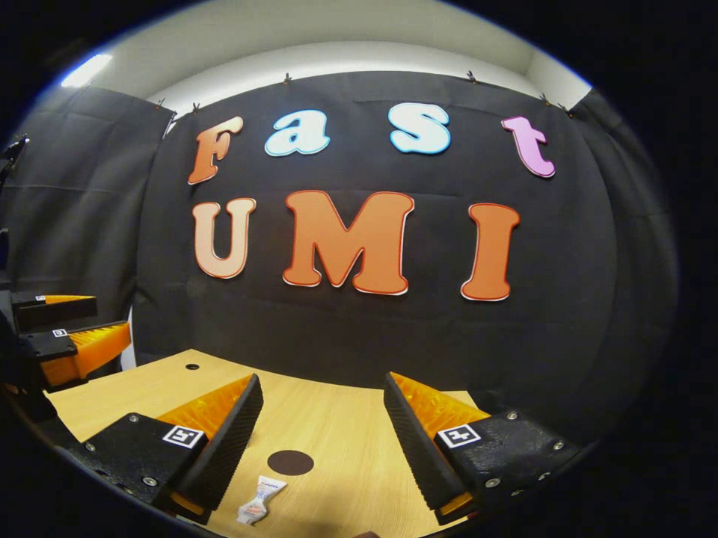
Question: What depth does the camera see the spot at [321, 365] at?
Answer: Roughly 801 mm

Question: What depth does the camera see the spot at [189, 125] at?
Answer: Roughly 891 mm

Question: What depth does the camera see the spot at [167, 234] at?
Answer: Roughly 849 mm

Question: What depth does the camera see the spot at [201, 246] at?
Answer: Roughly 866 mm

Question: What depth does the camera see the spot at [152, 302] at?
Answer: Roughly 846 mm

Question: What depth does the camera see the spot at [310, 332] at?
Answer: Roughly 800 mm

